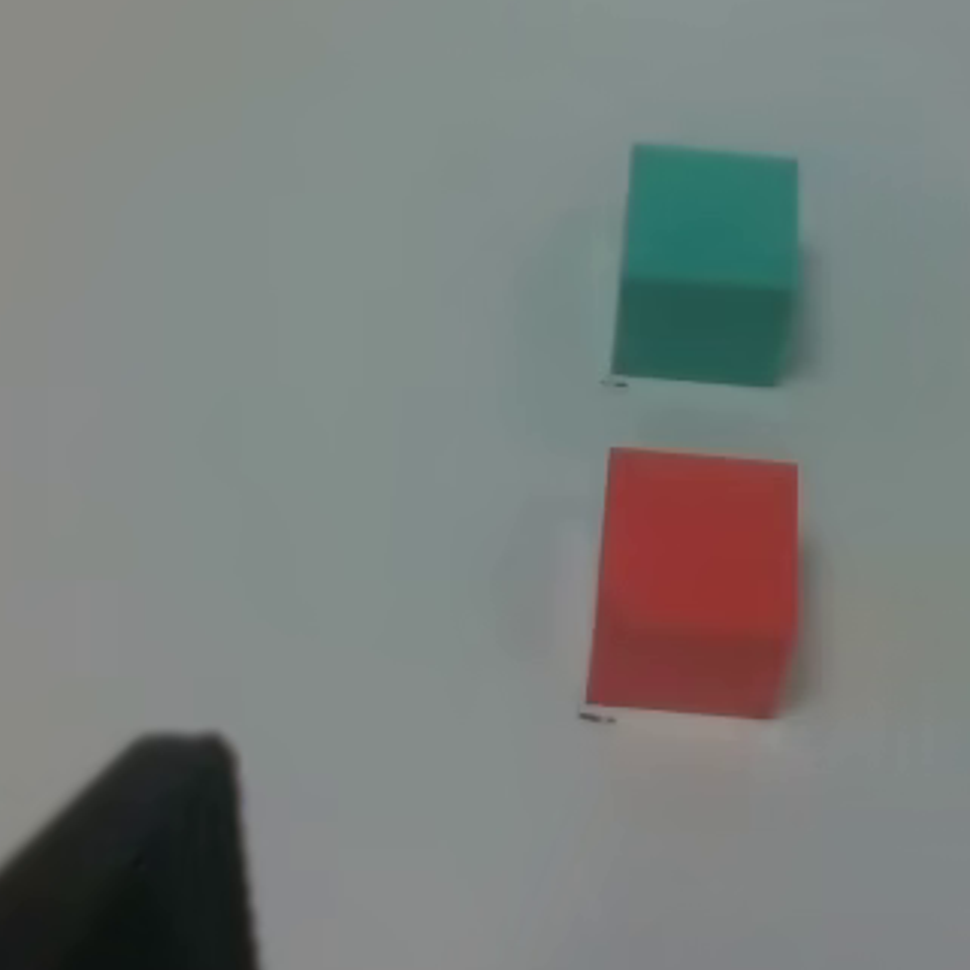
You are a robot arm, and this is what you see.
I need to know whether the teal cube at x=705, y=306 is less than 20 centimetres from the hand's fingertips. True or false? false
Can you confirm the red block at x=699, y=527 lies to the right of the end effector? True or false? true
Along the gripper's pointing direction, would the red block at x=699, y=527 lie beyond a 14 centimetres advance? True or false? true
